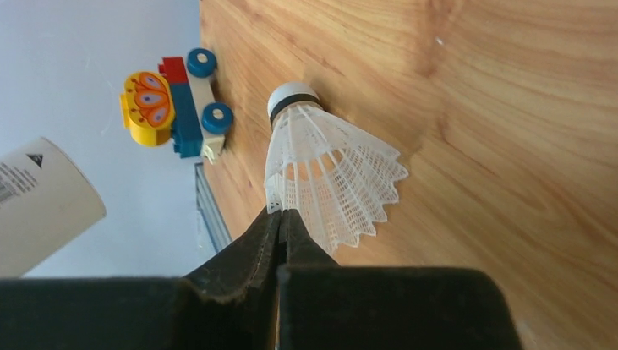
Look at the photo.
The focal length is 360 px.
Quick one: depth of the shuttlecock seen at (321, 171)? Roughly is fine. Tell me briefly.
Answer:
Roughly 155 millimetres from the viewpoint.
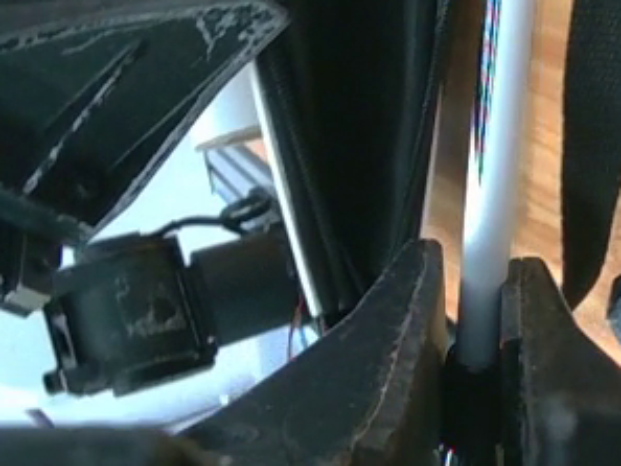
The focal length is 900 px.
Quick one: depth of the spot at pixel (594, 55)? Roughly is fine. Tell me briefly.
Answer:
Roughly 215 millimetres from the viewpoint.
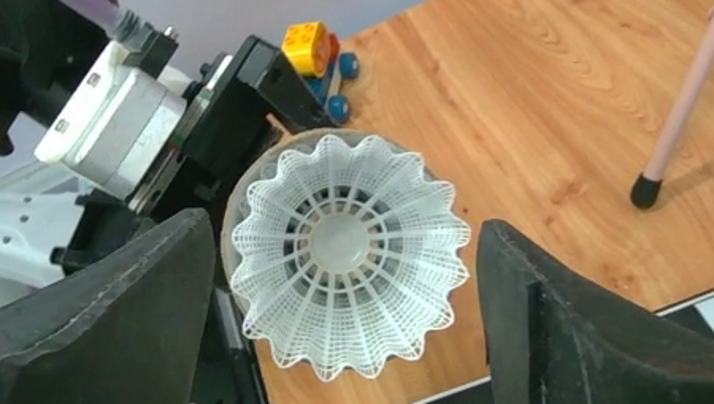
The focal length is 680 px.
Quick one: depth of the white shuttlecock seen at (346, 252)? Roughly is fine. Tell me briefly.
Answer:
Roughly 209 millimetres from the viewpoint.
